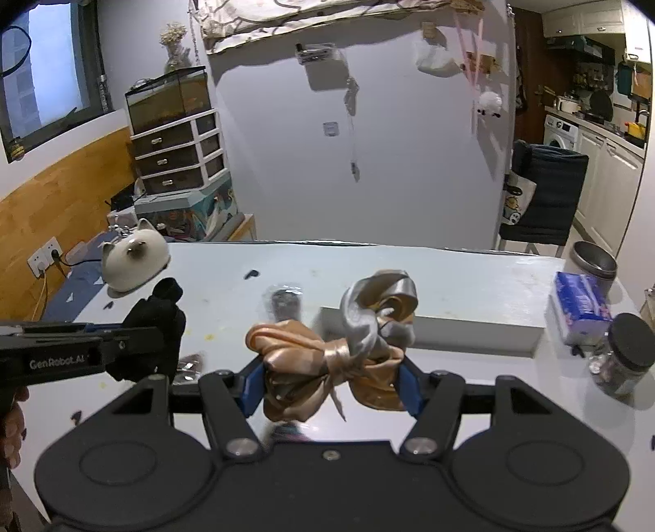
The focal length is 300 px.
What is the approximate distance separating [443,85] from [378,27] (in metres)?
0.305

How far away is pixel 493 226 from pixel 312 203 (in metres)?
0.775

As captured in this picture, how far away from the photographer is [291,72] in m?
0.911

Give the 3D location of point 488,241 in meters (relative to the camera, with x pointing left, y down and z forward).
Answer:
(-0.665, -0.186, 1.189)

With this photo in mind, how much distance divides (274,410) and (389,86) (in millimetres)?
1095

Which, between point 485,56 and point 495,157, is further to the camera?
point 495,157

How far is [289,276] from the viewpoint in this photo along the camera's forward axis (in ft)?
1.854

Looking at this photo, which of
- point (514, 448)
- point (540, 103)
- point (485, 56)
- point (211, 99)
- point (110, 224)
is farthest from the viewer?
point (540, 103)

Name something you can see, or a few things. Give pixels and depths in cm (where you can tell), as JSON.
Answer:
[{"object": "washing machine", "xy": [561, 131], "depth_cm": 184.8}, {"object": "glass tank", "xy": [170, 98]}, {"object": "dark chair", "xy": [544, 196], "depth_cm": 102.0}, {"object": "pale wall", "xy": [368, 172], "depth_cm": 112.2}, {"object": "white table", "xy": [450, 278], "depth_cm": 51.0}, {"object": "socket", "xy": [39, 257]}]

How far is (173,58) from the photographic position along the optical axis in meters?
0.808

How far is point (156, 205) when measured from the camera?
1.045m

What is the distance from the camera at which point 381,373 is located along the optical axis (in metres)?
0.124

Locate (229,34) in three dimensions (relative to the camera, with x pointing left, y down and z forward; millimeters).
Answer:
(390, -929, 795)

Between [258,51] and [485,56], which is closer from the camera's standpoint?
[485,56]

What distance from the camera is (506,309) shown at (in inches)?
17.24

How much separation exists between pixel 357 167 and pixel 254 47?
64.1 centimetres

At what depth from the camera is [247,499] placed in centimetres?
4.0

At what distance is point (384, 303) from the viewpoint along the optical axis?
0.456 feet
